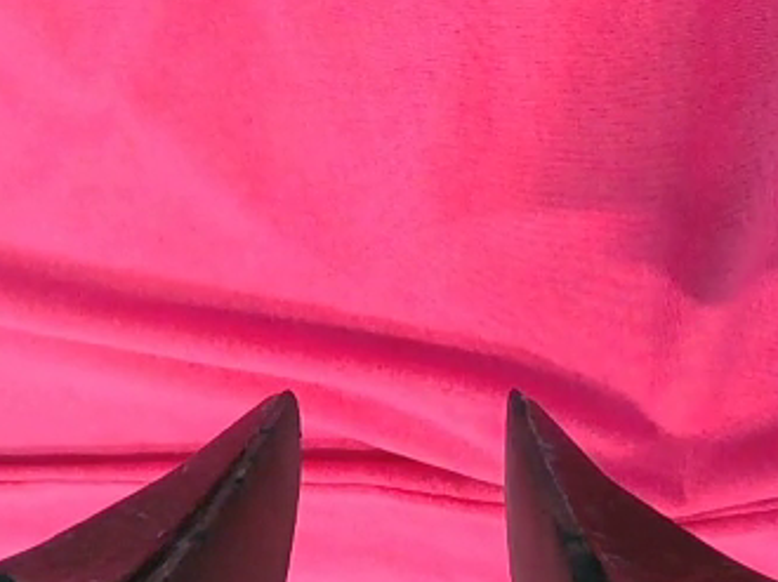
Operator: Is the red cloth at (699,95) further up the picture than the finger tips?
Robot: yes
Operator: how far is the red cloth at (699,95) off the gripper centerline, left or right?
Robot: right 5 cm
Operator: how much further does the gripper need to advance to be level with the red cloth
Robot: 4 cm
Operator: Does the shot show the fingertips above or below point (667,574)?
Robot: above
